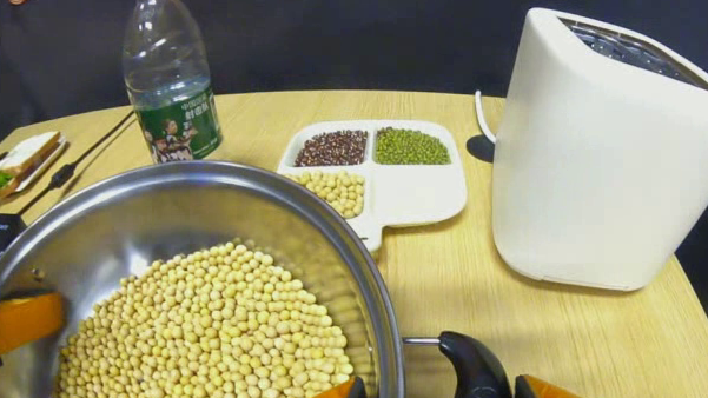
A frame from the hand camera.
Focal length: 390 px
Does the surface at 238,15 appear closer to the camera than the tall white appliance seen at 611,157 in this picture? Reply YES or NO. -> NO
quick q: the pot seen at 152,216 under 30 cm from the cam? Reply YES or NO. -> YES
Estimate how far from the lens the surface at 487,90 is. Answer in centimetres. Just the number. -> 51.9
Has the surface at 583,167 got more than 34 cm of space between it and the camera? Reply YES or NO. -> NO
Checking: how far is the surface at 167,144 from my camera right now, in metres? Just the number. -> 0.240
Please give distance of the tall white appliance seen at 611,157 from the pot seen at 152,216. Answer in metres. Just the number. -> 0.258
